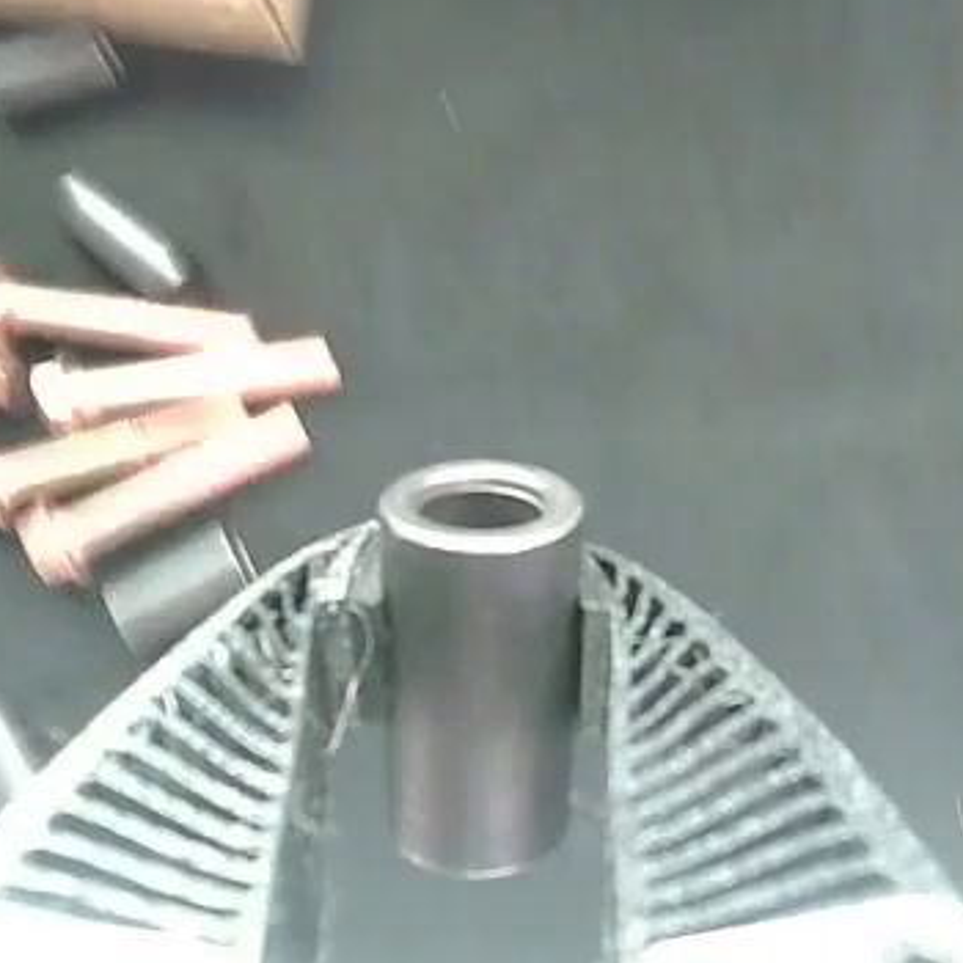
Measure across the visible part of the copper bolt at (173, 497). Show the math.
Real size ≈ 7.5 cm
Endpoints: (29, 556), (309, 442)
Apparent size = √((309 - 29)² + (556 - 442)²) = 302 px
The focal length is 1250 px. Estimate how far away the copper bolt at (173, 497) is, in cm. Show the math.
Distance from the camera = focal length · real size / apparent size = 1250 · 7.5 / 302 = 31.0 cm
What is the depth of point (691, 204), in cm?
34.7
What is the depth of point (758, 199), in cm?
34.7
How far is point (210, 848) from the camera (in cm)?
8.9
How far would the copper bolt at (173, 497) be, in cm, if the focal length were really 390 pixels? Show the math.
Distance from the camera = focal length · real size / apparent size = 390 · 7.5 / 302 = 9.7 cm
